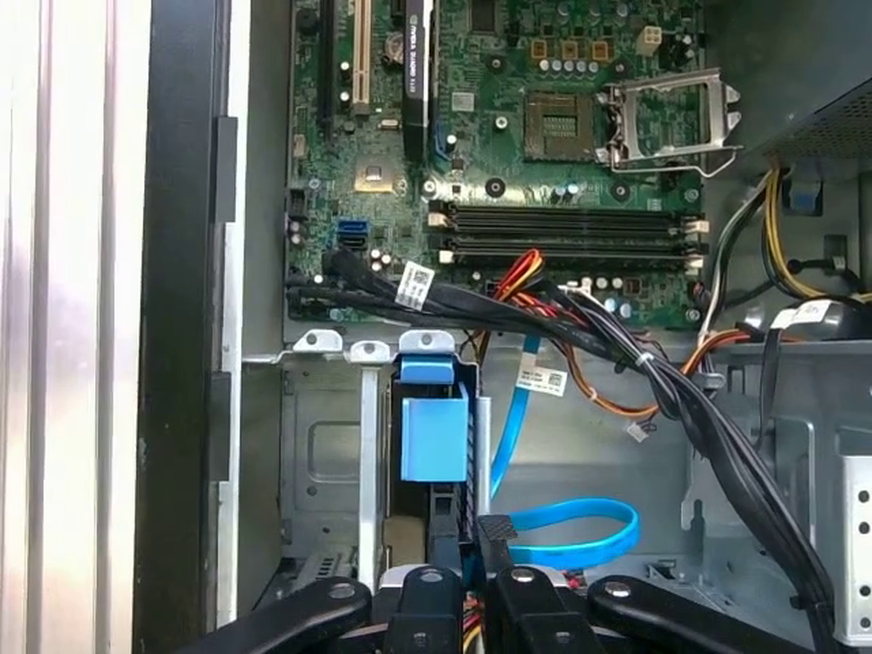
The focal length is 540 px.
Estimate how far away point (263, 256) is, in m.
0.260
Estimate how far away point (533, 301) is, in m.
0.268
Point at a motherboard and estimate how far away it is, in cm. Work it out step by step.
Position in the image: (455, 123)
Opposite edges: (289, 151), (683, 164)
Span in pixels = sqrt((683 - 289)^2 + (164 - 151)^2) = 394 px
Physical span ≈ 22.7 cm
Depth = focal length * physical span / span in pixels = 540 * 22.7 / 394 = 31.1 cm
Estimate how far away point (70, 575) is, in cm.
31.8
